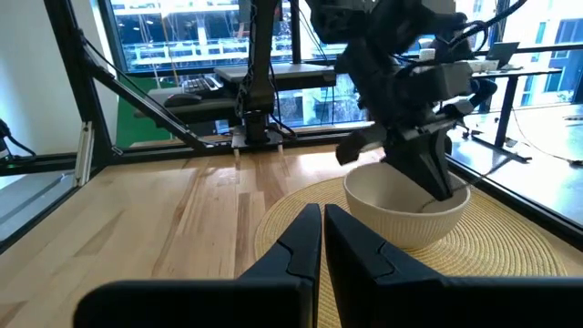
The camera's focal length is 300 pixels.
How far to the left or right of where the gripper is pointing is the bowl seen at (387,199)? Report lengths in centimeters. right: 12 cm
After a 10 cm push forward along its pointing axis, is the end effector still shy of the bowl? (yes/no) yes
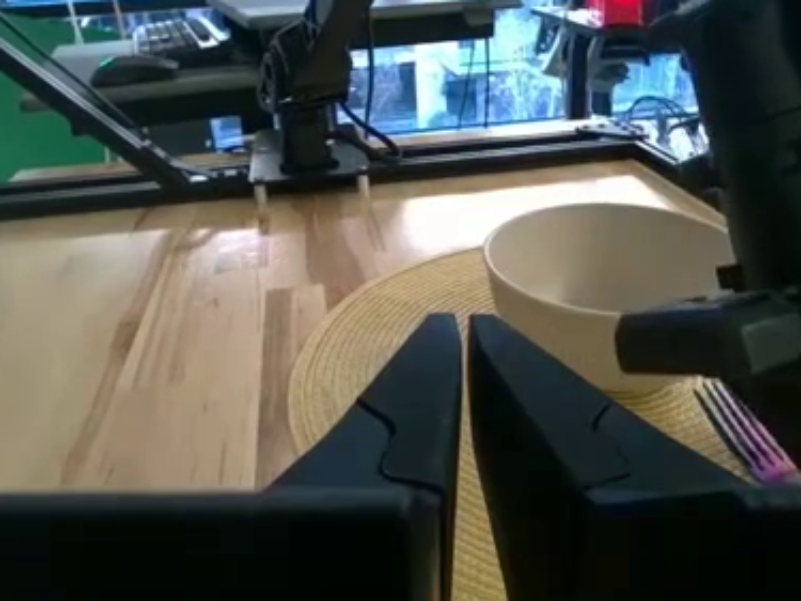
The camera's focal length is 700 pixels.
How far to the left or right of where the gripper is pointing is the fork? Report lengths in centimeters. right: 14 cm
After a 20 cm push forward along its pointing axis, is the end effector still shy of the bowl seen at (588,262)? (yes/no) yes
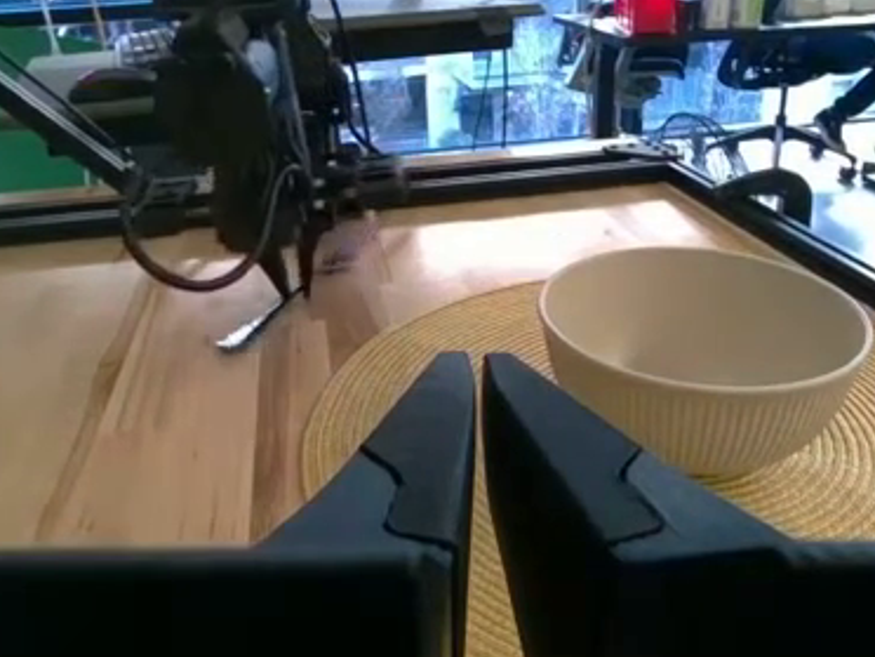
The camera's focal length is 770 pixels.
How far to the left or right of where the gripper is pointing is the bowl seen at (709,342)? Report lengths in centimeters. right: 15 cm
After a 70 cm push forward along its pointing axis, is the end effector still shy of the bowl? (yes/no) no
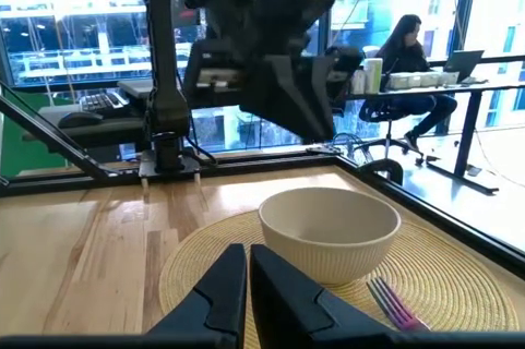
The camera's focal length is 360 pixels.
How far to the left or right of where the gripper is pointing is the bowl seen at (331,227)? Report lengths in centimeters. right: 13 cm
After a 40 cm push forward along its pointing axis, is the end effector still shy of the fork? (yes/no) no
